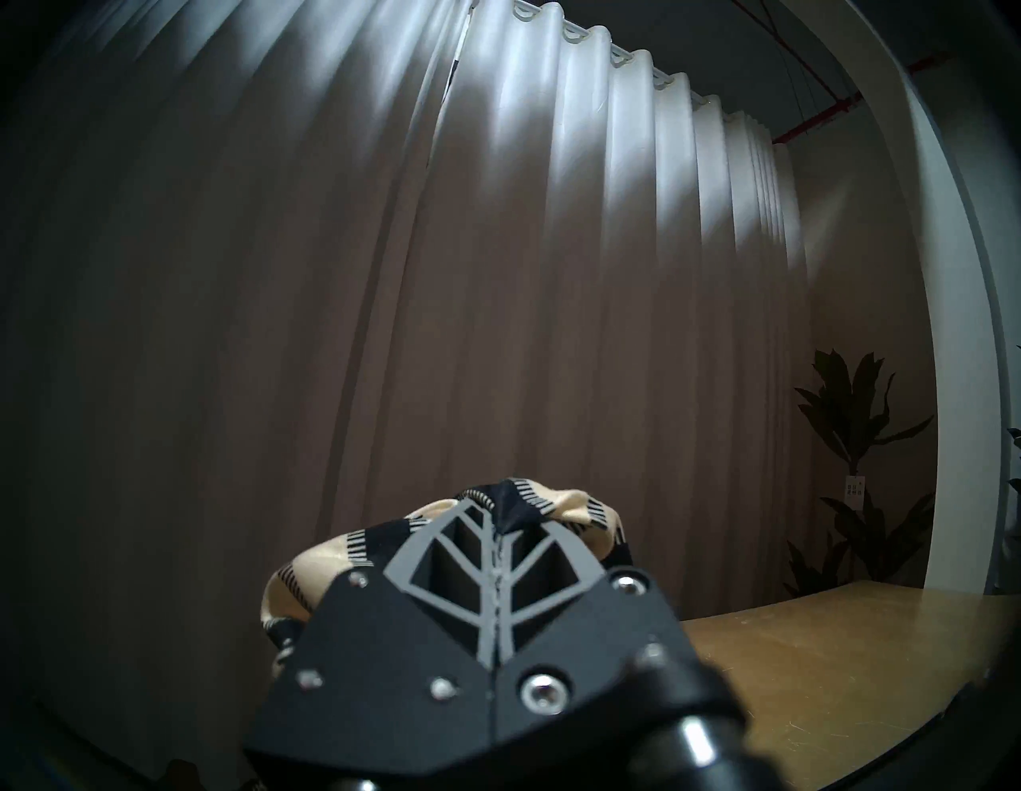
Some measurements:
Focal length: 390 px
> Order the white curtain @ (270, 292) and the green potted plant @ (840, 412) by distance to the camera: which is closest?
The white curtain
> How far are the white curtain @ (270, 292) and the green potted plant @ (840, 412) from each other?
Around 1910mm
